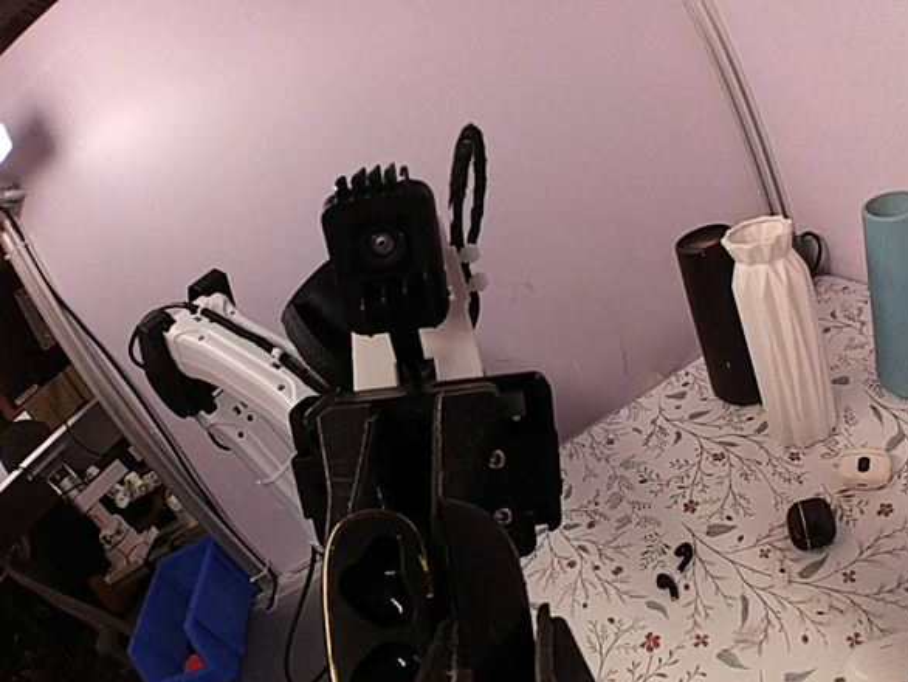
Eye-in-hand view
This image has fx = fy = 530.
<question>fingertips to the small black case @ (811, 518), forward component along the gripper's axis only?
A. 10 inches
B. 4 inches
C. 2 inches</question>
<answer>A. 10 inches</answer>
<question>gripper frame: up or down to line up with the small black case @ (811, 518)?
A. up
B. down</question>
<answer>B. down</answer>
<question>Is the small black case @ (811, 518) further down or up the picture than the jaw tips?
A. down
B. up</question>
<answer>B. up</answer>
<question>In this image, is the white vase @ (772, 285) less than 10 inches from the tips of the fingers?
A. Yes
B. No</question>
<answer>B. No</answer>
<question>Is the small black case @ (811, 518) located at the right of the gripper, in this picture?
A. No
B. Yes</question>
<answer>B. Yes</answer>
